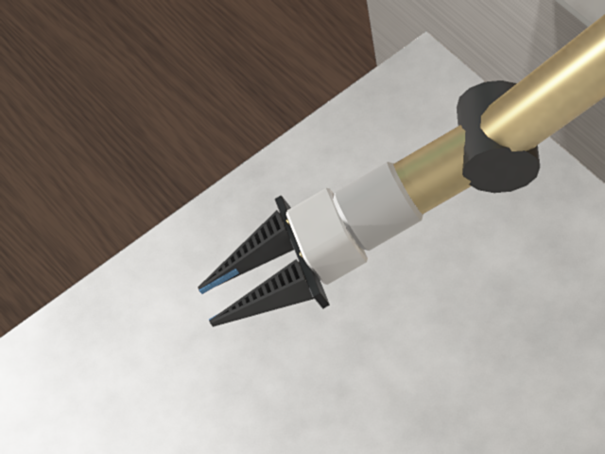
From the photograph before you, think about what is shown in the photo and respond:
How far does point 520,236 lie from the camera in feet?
6.29

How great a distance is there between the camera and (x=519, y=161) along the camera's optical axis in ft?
4.62

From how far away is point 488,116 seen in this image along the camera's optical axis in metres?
1.40

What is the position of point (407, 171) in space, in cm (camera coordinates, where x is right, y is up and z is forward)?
(7.1, 3.7, 142.7)

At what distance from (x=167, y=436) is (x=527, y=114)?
614 mm

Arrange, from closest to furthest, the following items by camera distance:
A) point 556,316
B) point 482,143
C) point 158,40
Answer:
point 482,143 < point 556,316 < point 158,40

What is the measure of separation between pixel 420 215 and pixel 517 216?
0.51 meters

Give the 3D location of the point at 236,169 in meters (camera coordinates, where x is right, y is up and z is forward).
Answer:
(-0.062, 0.054, 1.998)

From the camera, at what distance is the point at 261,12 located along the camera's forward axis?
10.614 ft

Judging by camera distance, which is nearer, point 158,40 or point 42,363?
point 42,363

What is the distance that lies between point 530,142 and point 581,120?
0.93 metres

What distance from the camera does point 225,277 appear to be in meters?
1.47

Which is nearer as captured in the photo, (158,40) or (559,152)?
(559,152)

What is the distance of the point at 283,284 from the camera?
1442 mm

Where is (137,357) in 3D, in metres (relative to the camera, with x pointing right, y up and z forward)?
(-0.147, -0.117, 1.896)

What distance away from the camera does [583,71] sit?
1.28 metres

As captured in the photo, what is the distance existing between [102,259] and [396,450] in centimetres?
126.7

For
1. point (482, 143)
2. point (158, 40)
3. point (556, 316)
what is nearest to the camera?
point (482, 143)

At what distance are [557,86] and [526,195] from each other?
638 millimetres

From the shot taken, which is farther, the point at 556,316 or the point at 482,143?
the point at 556,316

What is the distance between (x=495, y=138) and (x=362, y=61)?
1.77m

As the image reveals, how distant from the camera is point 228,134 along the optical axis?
10.212 feet

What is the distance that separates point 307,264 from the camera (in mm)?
1436
